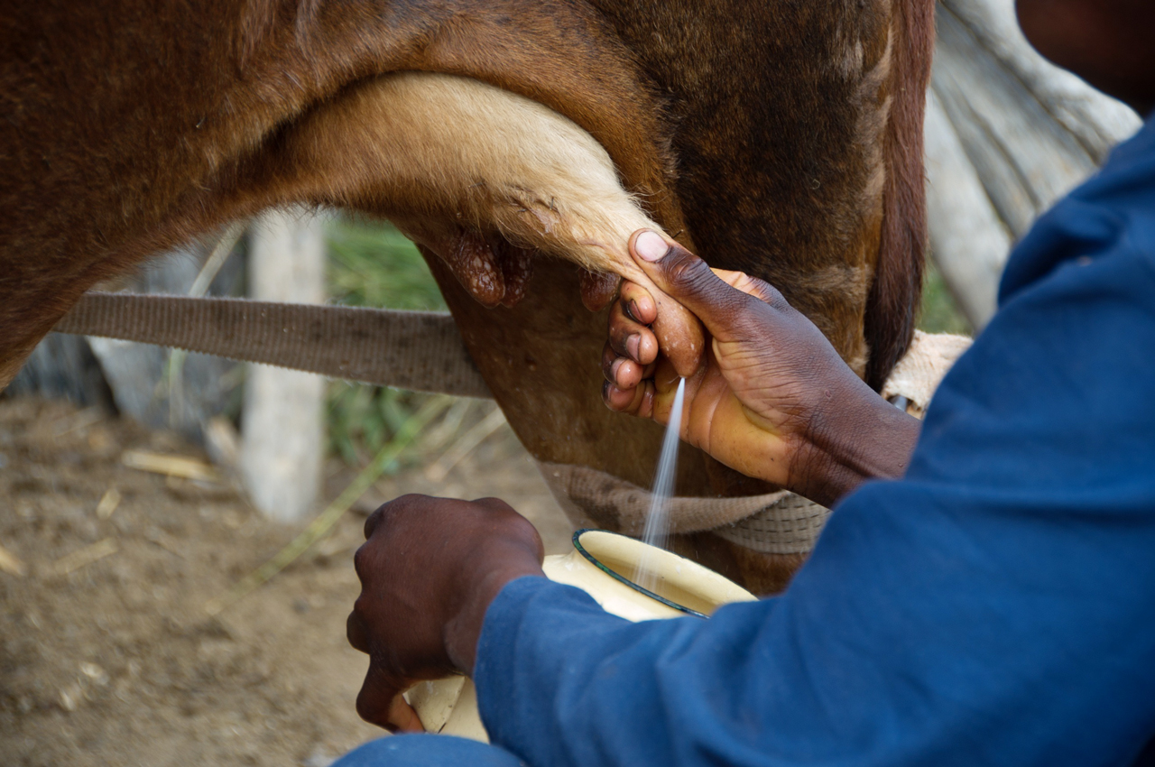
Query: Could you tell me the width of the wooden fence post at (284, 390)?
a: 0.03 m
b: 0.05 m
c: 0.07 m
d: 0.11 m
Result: d
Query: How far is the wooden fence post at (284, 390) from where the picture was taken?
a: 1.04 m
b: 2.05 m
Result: b
